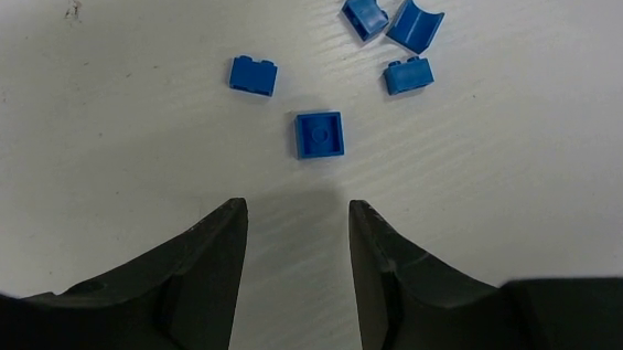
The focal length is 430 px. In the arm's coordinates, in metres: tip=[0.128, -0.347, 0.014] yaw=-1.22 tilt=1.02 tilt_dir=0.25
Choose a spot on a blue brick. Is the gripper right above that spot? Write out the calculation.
Blue brick: at (319, 130)
Going straight down, the gripper lands at: (300, 209)
Gap right in the image ≈ 0.006 m
Gap up in the image ≈ 0.029 m
Image right, in the arm's axes = (cos(yaw), sin(yaw)) = (cos(-1.22), sin(-1.22)) = (0.344, -0.939)
Image up, in the arm's axes = (-sin(yaw), cos(yaw)) = (0.939, 0.344)
Move = gap right × image right + gap up × image up = 0.006 × (0.344, -0.939) + 0.029 × (0.939, 0.344) = (0.029, 0.004) m
Target = tip + move = (0.128, -0.347) + (0.029, 0.004) = (0.157, -0.343) m
Distance to move = √(0.029² + 0.004²) = 0.029 m
Lined up (within 0.02 m)? 0.029 ≥ 0.02, so no
